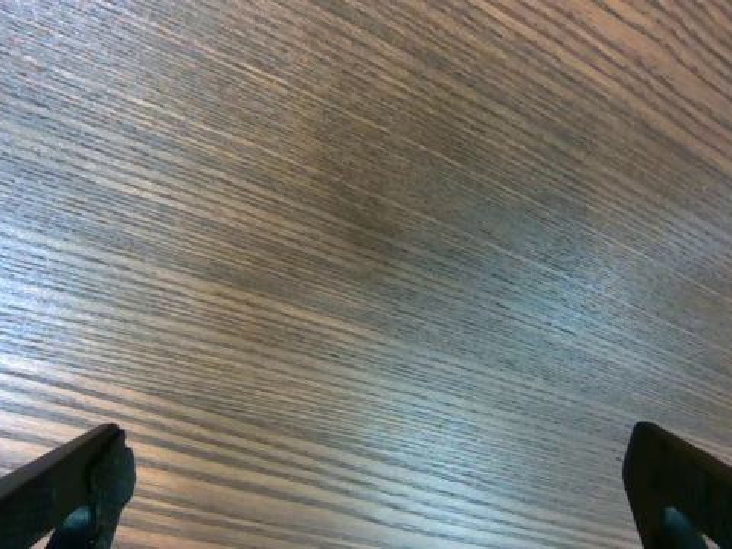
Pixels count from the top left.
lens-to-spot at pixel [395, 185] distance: 121mm
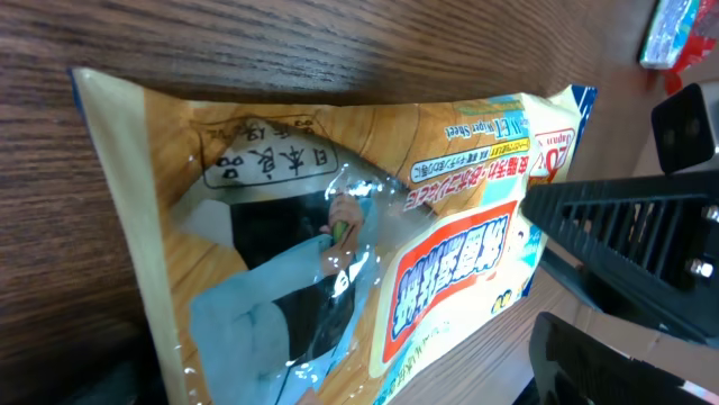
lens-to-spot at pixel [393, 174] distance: 108mm
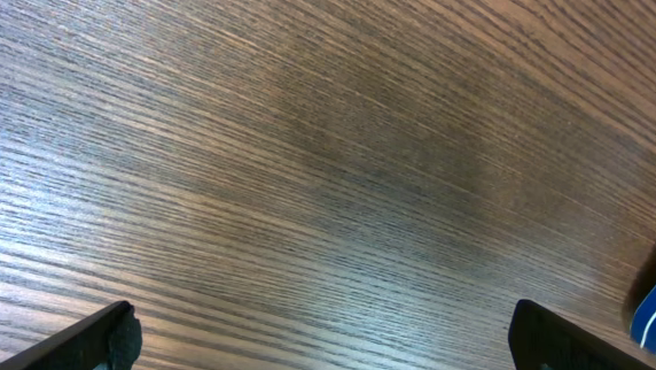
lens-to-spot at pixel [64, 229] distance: 115mm
